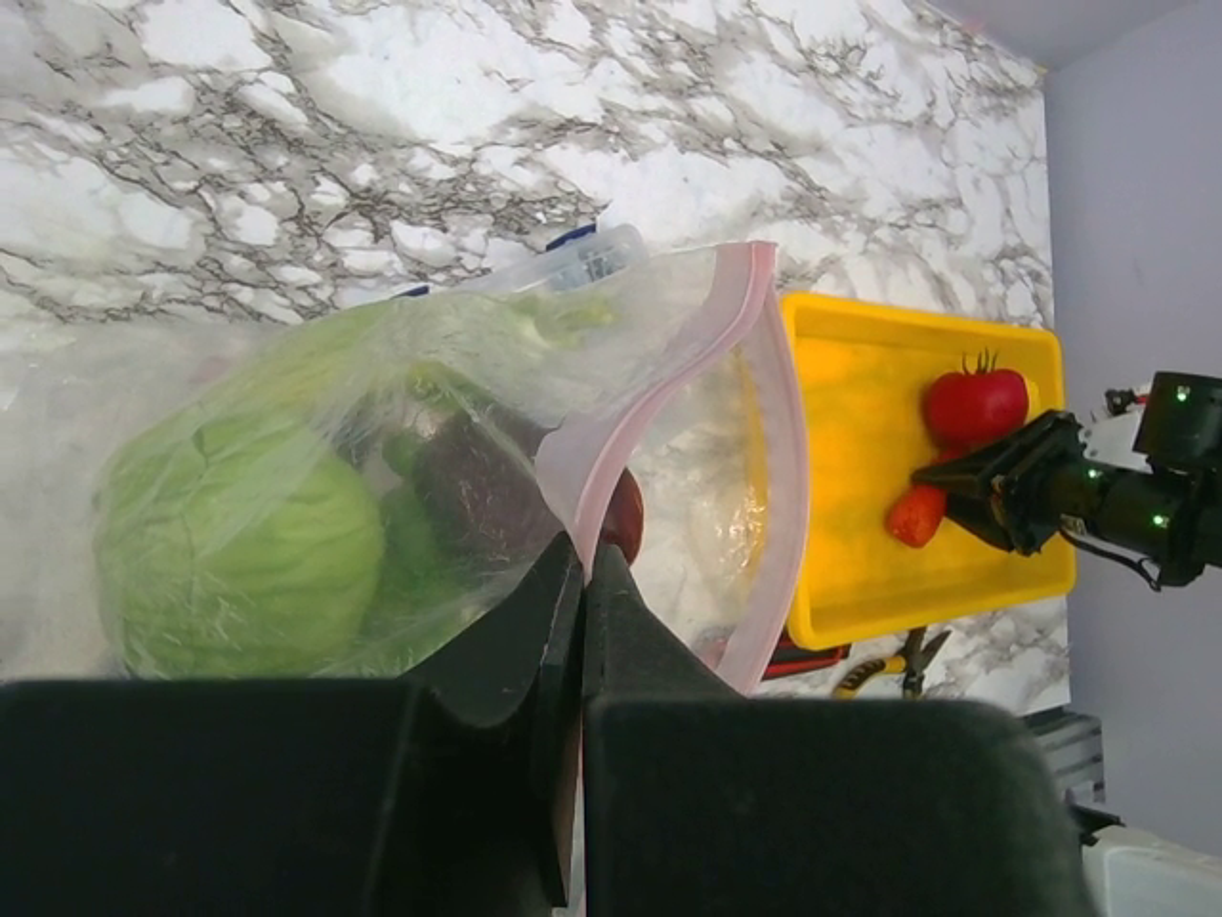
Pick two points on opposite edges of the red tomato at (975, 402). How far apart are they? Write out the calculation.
Physical size ≈ 6.3 cm
Edges: (961, 373), (994, 439)
Apparent size = √((994 − 961)² + (439 − 373)²) = 74 px
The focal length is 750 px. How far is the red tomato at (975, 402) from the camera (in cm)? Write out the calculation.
Depth = focal length × physical size / apparent size = 750 × 6.3 / 74 = 63.9 cm
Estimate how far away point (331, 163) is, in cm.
41.1
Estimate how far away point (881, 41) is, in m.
0.687
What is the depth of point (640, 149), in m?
0.529
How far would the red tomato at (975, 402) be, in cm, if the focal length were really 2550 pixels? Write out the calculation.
Depth = focal length × physical size / apparent size = 2550 × 6.3 / 74 = 217.1 cm
